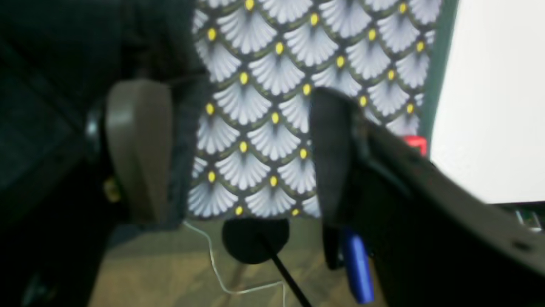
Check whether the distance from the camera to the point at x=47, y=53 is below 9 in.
Yes.

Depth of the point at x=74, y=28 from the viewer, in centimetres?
It's about 12 cm away.

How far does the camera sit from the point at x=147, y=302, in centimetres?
It's about 102 cm away.

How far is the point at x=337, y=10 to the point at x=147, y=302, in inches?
About 43 in.

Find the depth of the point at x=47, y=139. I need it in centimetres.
It's about 14 cm away.

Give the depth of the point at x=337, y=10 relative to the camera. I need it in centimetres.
Looks like 19 cm.

